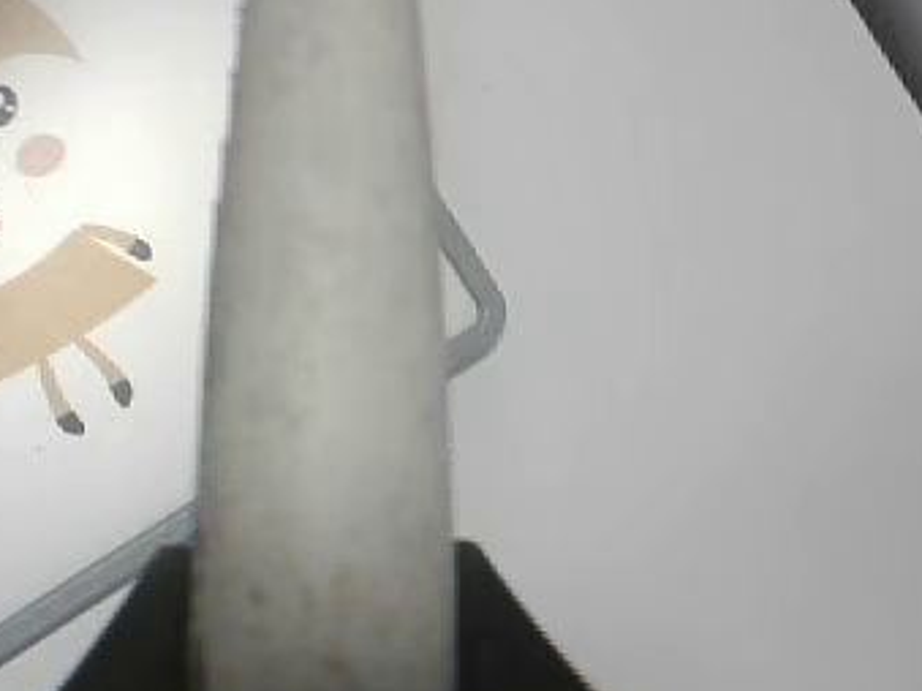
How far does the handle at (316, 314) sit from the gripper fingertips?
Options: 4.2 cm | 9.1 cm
4.2 cm
